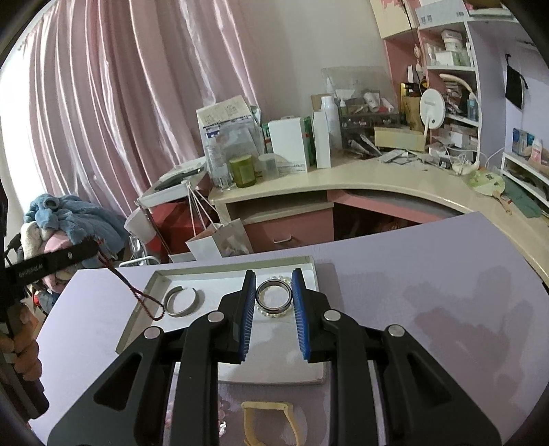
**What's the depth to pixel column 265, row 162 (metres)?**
0.693 metres.

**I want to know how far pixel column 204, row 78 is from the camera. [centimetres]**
75.7 centimetres.

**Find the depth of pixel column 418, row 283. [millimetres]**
248 millimetres.

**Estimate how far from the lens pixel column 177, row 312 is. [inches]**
11.6 inches.

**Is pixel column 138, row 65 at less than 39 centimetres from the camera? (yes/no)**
No.

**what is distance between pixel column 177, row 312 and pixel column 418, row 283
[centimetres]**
37.4 centimetres.

